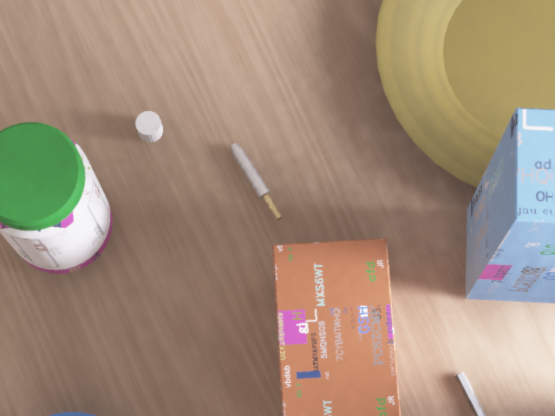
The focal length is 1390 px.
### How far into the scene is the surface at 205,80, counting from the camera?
89.2 centimetres.

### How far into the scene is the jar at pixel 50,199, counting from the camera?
74.9 centimetres.

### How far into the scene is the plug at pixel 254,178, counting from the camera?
86.7 centimetres.

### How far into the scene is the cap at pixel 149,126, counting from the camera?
86.8 centimetres.

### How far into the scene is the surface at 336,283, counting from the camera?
78.1 centimetres.

